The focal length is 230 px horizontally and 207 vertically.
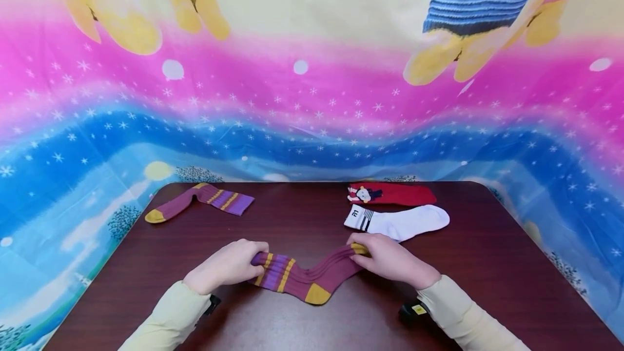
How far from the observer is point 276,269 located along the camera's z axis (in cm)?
47.6

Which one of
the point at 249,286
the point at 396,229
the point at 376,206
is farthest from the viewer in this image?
the point at 376,206

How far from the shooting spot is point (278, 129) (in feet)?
1.723

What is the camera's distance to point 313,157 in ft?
1.919

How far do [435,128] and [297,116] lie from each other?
35.1cm

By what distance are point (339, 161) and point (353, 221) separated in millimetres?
174

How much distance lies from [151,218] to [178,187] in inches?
6.58

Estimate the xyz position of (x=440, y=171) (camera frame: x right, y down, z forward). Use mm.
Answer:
(404, -15, 698)

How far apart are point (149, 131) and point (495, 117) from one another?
0.850 m

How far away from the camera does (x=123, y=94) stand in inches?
19.85

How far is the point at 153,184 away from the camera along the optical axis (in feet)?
2.184

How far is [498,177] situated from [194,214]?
90.0cm

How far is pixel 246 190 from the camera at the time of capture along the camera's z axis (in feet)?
2.304

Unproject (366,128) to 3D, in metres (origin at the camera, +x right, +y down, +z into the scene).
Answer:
(0.128, -0.116, 0.508)

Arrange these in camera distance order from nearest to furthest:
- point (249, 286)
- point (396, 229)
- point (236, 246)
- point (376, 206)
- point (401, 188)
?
point (236, 246) < point (249, 286) < point (396, 229) < point (376, 206) < point (401, 188)

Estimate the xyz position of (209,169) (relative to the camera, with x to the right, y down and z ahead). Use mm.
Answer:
(-285, -20, 660)

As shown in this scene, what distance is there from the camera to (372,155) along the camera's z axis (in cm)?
58.0

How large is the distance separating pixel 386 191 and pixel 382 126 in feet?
0.804

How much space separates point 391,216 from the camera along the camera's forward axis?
0.578 metres

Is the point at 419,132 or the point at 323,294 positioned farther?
the point at 419,132

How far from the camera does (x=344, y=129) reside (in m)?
0.510

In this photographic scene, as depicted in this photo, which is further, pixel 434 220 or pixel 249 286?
pixel 434 220
